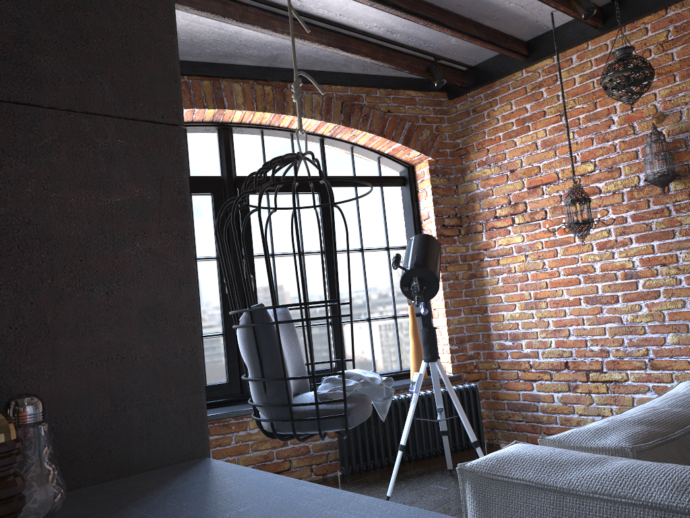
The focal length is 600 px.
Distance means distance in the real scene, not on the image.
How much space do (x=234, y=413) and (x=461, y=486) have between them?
8.02 ft

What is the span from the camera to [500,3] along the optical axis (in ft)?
11.4

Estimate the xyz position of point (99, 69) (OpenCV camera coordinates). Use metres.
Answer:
(-0.35, -0.28, 0.85)

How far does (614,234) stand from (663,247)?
0.96 feet

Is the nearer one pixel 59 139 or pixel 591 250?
pixel 59 139

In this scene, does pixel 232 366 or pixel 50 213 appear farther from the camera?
pixel 232 366

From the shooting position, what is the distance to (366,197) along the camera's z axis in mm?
42622

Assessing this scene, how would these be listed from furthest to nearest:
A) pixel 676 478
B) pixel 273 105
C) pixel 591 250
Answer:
pixel 273 105
pixel 591 250
pixel 676 478

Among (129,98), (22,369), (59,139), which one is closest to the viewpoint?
(22,369)

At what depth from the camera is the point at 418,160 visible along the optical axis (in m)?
4.53

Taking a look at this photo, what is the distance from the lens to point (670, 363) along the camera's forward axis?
341 cm

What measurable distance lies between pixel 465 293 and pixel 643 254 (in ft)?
4.24

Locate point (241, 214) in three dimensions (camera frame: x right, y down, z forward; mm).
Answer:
(-712, -331, 4114)

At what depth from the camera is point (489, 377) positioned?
435cm

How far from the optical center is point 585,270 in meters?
3.78

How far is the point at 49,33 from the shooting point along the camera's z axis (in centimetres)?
81

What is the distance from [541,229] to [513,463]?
2897 mm

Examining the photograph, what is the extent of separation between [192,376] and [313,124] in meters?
3.49

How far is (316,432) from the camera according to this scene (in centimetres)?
224

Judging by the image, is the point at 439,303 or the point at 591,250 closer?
the point at 591,250

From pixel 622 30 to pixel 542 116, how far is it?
68cm

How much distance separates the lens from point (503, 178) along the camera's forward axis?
4.22 metres

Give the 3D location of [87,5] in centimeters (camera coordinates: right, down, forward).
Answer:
(-37, -37, 85)
